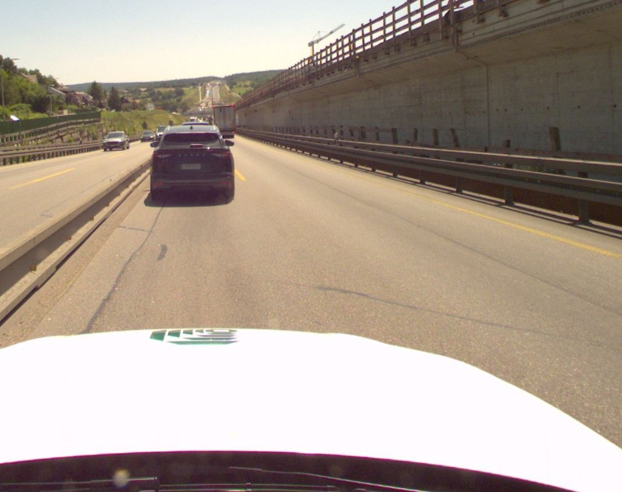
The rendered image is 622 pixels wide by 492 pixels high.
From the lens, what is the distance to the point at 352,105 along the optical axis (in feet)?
106

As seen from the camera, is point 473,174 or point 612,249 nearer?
point 612,249

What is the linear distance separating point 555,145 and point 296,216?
7230mm

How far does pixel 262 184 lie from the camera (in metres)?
14.3

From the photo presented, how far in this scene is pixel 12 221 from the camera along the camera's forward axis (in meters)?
8.51

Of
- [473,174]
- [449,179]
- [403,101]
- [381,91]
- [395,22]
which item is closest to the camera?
[473,174]

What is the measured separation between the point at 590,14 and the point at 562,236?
691cm

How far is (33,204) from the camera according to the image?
10.4 meters

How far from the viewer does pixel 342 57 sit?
93.3 feet

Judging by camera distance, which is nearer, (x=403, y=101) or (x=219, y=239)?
(x=219, y=239)

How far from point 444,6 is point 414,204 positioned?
390 inches

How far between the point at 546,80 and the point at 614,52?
93.3 inches

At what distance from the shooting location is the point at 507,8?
14790 mm

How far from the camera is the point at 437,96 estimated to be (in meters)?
21.6

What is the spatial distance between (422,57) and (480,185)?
26.4ft

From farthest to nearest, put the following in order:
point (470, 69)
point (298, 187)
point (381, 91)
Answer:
point (381, 91), point (470, 69), point (298, 187)

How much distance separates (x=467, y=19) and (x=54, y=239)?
1481cm

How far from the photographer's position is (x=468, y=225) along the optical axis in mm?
8827

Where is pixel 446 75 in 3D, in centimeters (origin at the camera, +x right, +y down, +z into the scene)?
(490, -631, 2074)

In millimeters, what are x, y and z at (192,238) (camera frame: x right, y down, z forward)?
(-1651, -89, 7389)

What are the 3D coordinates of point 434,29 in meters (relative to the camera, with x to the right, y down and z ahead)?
(4.15, -7.28, 18.57)

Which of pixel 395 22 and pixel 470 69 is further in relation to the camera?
pixel 395 22

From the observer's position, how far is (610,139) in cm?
1401
